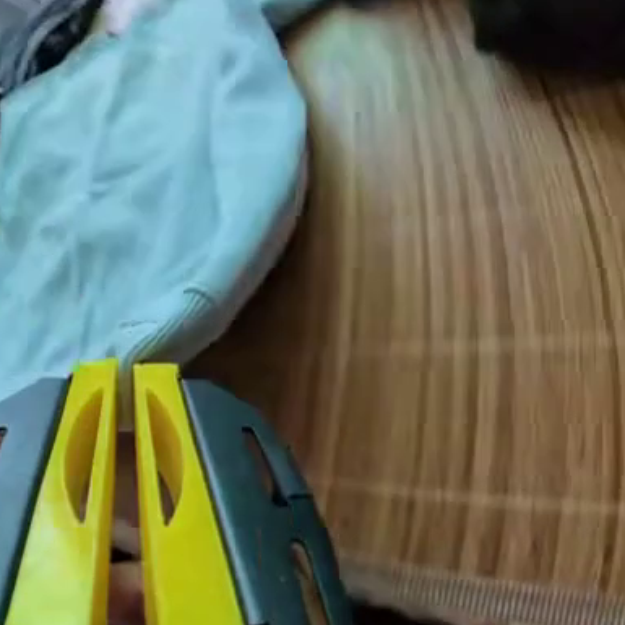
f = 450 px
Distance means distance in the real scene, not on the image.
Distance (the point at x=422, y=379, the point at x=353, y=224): 118 millimeters
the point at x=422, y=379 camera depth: 258 millimeters
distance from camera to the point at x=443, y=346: 260 millimeters
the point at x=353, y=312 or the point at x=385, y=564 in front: the point at x=385, y=564
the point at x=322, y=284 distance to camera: 312 millimeters
